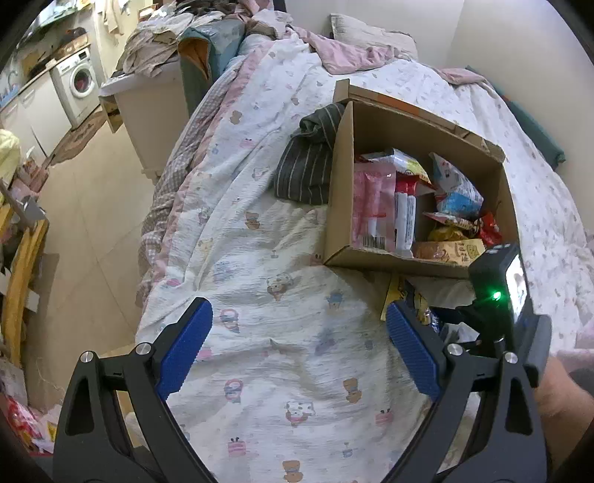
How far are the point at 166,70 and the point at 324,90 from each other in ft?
1.452

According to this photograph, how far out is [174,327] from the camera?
0.081 m

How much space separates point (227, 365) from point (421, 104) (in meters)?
0.782

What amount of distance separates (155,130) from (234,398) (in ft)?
2.668

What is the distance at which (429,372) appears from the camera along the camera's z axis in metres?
0.061

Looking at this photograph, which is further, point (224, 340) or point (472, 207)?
point (472, 207)

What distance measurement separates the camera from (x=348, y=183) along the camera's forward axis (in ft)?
0.681

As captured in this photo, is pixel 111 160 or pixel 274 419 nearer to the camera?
pixel 274 419

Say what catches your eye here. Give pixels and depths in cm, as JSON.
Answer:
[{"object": "bedsheet", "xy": [282, 334], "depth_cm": 21.2}]

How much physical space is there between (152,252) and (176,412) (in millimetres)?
237

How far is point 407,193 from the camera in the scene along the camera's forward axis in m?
0.229

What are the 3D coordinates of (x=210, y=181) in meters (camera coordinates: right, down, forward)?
(-0.123, -0.081, 0.299)

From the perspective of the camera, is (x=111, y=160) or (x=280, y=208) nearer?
(x=280, y=208)

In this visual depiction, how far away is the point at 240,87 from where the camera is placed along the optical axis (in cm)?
34.3

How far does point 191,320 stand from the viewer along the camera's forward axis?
0.289ft

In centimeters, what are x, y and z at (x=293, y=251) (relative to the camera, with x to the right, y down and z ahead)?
(-0.6, 1.5, 26.7)

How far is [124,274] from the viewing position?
69.4cm

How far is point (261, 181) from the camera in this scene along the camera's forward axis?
31.4 centimetres
